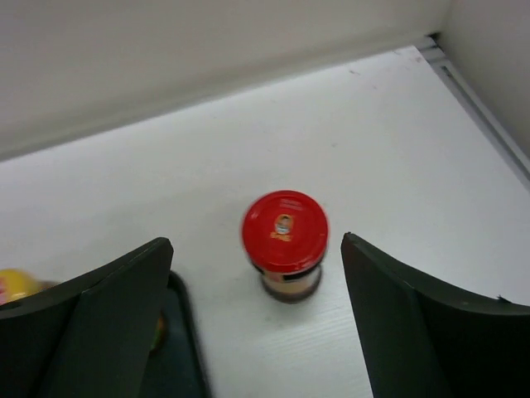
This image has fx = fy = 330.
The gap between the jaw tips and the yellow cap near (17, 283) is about 14.3 centimeters.
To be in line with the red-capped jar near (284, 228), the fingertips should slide 1.9 centimeters to the right.
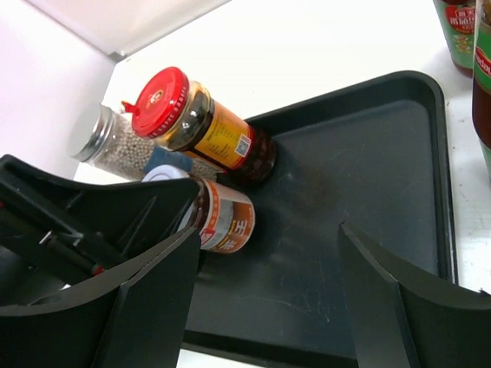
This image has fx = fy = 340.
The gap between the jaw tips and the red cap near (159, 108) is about 17.3 centimeters.
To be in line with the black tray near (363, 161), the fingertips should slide 8.0 centimeters to the right.
